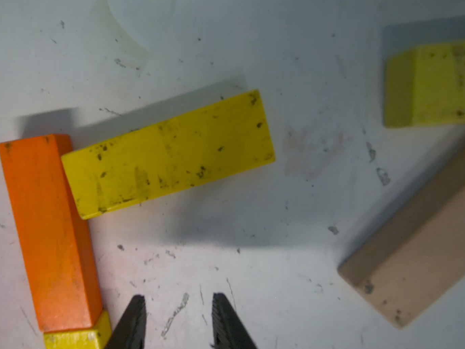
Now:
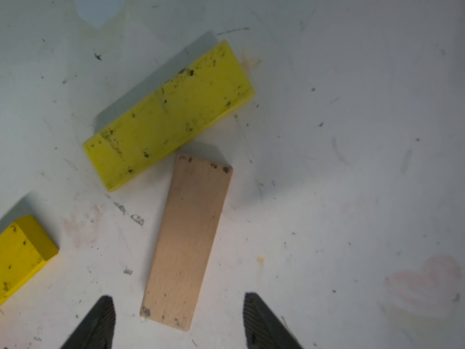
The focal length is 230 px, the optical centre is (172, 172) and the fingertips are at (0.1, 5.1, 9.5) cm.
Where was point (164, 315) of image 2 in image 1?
[387, 301]
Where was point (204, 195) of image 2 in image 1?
out of view
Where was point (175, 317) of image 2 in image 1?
[399, 309]
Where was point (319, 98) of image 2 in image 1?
out of view
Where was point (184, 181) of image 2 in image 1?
out of view
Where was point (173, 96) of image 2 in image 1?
out of view
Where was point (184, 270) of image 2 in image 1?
[445, 262]
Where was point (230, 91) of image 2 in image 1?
out of view
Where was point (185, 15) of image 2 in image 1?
out of view
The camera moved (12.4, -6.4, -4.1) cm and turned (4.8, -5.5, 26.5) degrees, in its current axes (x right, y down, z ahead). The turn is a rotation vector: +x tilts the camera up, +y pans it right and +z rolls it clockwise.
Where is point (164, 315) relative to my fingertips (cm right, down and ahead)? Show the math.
Match in image 1: (387, 301)
Lens distortion: small
Corrected for the turn = (387, 301) rotated by (-4.8, 5.5, -26.5) degrees = (488, 209)
Disparity in x = 488 - 164 = 324 px
Pixels from centre = 488 - 172 = 316 px
Depth = (focal length * move right - pixels from centre * move ahead) / disparity = (230 * 12.4 - 316 * (-4.1)) / 324 = (2852 - (-1295.6)) / 324 = 4147.6 / 324 = 12.8 cm
Right of the camera ~ -0.5 cm
Down from the camera ~ 7.4 cm
From the fingertips = (right, down, depth) - fingertips = (-0.5, 7.4, 12.8) - (0.1, 5.1, 9.5) = (-0.6, 2.3, 3.3) cm
Between the fingers? no
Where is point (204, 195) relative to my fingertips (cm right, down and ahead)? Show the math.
Match in image 1: out of view, so can't triangulate
Depth by eye ~ 12.1 cm
Right of the camera = (x - centre x) * depth / focal length = (204 - 172) * 12.1 / 230 = 1.7 cm
Down from the camera = (y - centre y) * depth / focal length = (195 - 172) * 12.1 / 230 = 1.2 cm
From the fingertips = (right, down, depth) - fingertips = (1.7, 1.2, 12.1) - (0.1, 5.1, 9.5) = (1.6, -3.9, 2.6) cm
Between the fingers? no
